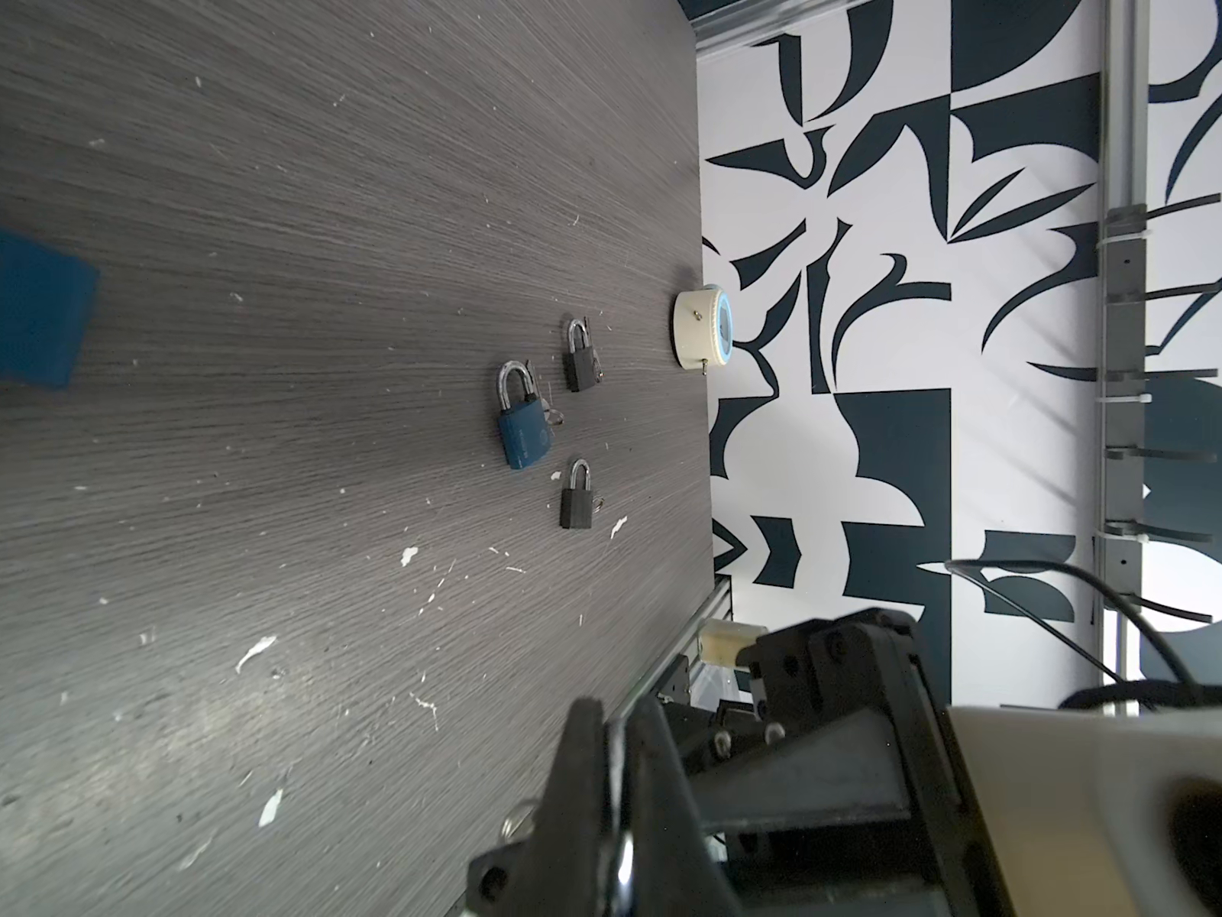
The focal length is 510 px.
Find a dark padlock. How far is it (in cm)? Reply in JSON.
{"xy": [578, 507], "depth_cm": 39.5}
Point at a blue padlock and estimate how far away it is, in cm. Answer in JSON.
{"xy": [8, 294], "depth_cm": 13.5}
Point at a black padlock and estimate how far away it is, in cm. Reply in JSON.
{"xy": [583, 371], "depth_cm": 40.0}
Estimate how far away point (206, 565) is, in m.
0.185
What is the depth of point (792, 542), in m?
0.739
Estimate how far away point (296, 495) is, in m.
0.214
